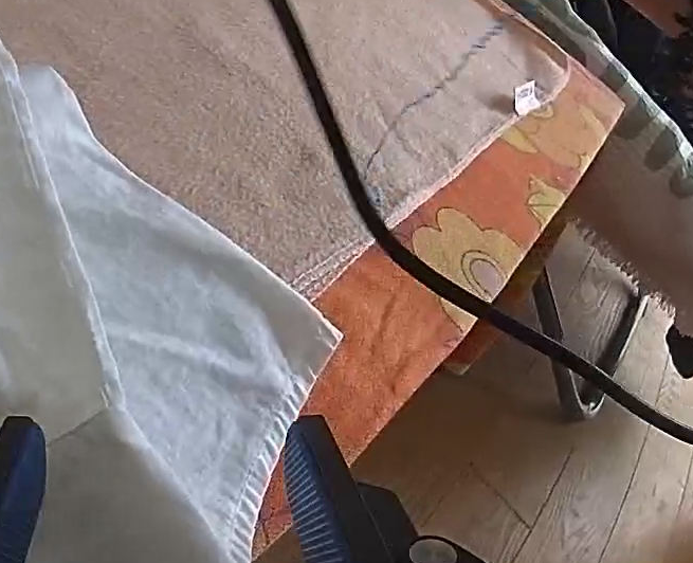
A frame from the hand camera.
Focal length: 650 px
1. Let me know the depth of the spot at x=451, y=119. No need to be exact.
32 cm
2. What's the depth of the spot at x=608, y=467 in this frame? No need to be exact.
81 cm
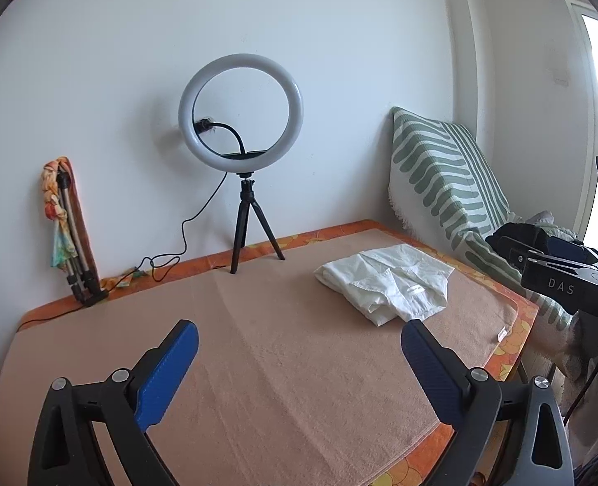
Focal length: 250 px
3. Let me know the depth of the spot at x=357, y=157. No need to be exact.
77 cm
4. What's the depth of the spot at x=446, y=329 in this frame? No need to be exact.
38 cm
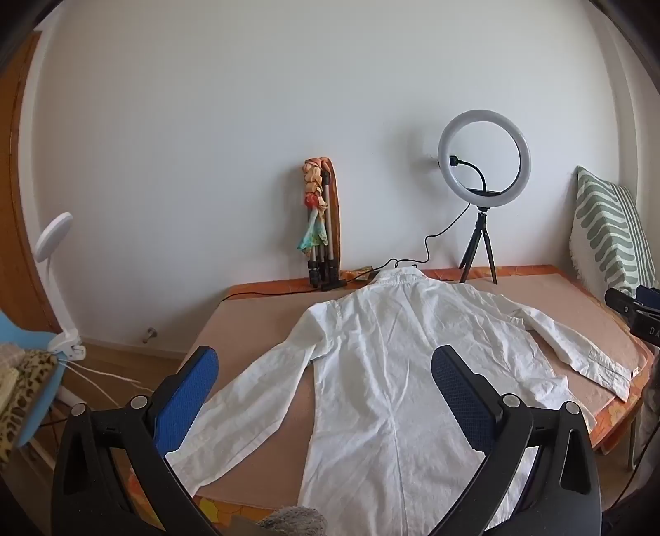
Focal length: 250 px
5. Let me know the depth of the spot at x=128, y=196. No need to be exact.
63 cm
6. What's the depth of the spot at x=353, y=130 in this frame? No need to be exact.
57 cm
